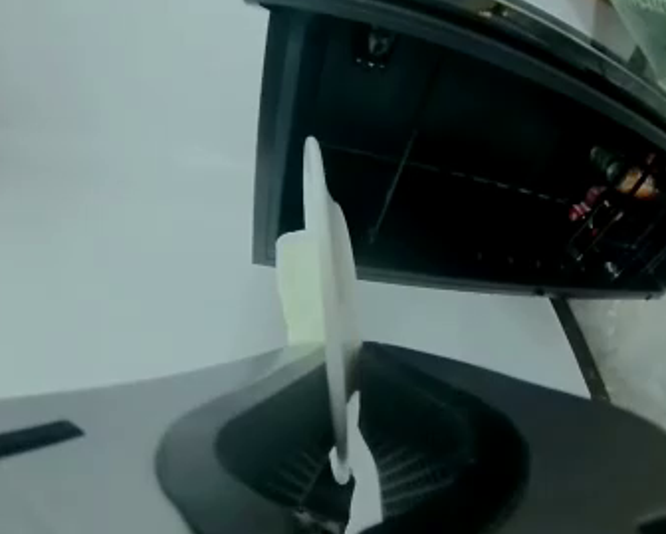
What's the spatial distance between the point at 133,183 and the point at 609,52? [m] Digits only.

1.22

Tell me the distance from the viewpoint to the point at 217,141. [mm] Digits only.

827

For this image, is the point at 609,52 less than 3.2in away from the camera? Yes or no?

no

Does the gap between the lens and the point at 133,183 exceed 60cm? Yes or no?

yes

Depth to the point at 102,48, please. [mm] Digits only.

592

